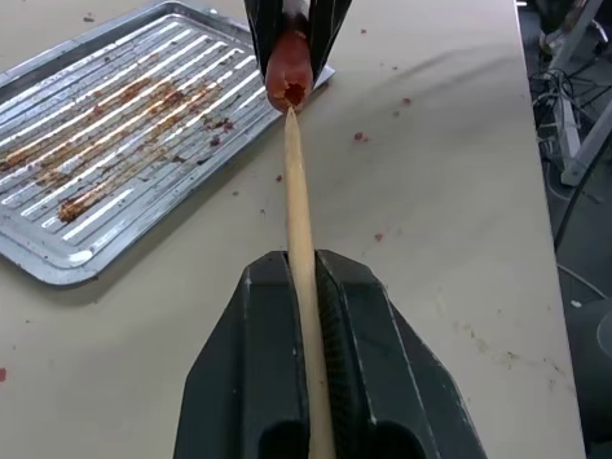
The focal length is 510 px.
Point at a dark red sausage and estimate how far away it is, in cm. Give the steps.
Location: (287, 80)
Edges: (289, 30), (289, 106)
Size in pixels = 106 − 30 = 76 px
Physical size ≈ 2.5 cm
Distance from the camera = focal length × physical size / size in pixels = 510 × 2.5 / 76 = 16.8 cm
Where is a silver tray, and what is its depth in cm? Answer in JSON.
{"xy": [58, 160], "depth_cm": 24.9}
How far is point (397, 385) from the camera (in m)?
0.063
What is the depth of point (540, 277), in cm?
22.8
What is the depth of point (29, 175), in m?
0.240
